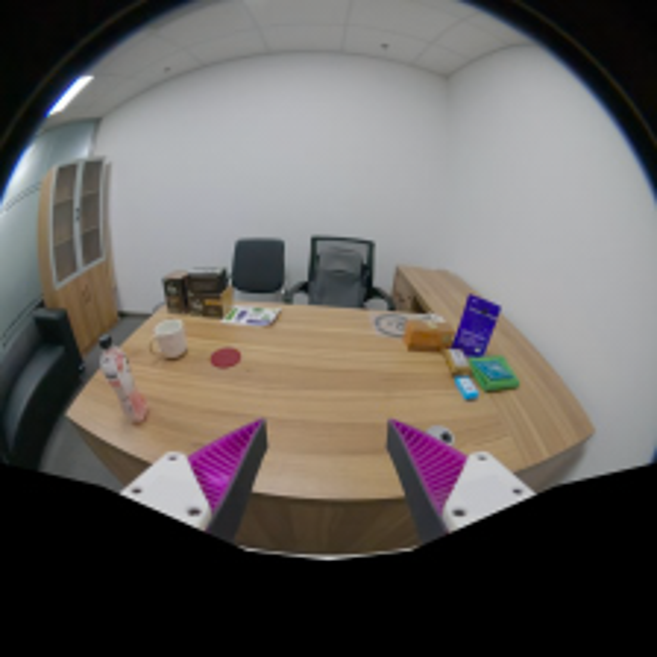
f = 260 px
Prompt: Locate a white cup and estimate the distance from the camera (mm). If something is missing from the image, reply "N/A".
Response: x=171, y=341, 600 mm

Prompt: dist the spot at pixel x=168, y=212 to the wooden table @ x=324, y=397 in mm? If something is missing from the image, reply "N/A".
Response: 2182 mm

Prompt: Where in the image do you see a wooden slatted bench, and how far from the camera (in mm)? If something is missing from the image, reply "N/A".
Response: N/A

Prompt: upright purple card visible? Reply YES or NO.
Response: YES

